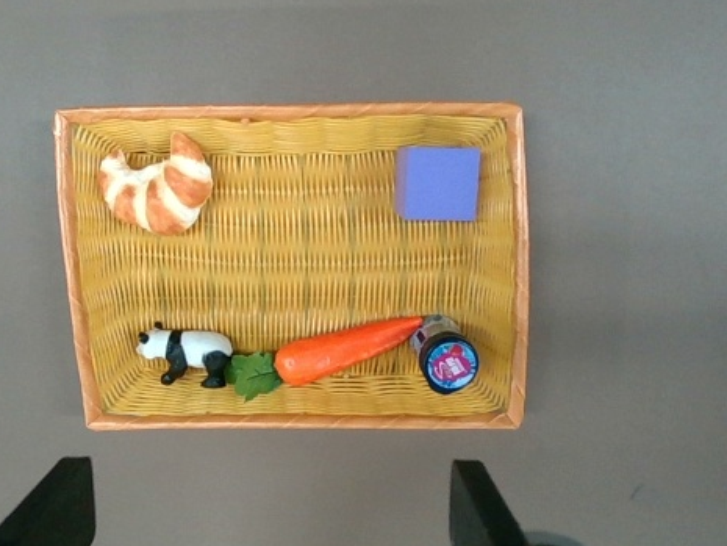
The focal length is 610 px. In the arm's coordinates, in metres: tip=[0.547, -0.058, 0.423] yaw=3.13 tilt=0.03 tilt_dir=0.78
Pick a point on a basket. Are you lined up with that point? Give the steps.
Basket: at (299, 247)
Where the gripper would land: (308, 284)
Error right in the picture ≈ -0.008 m
Error up in the picture ≈ 0.035 m
Picture right, in the arm's axes = (cos(yaw), sin(yaw)) = (cos(3.13), sin(3.13)) = (-1.000, 0.012)
Picture up, in the arm's axes = (-sin(yaw), cos(yaw)) = (-0.012, -1.000)
Move = error right × picture right + error up × picture up = -0.008 × (-1.000, 0.012) + 0.035 × (-0.012, -1.000) = (0.008, -0.035) m
Goal = tip + move = (0.547, -0.058) + (0.008, -0.035) = (0.555, -0.093) m
Distance to move = √(0.008² + (-0.035)²) = 0.036 m
Lined up (within 0.02 m)? 0.036 ≥ 0.02, so no
